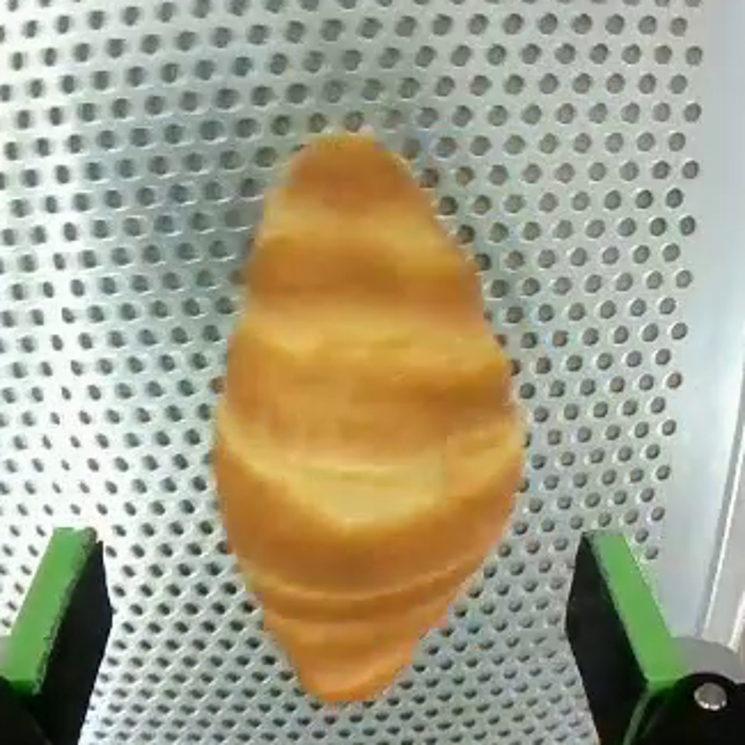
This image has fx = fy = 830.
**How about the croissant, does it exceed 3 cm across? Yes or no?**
Yes

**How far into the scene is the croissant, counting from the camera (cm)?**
15.9 cm

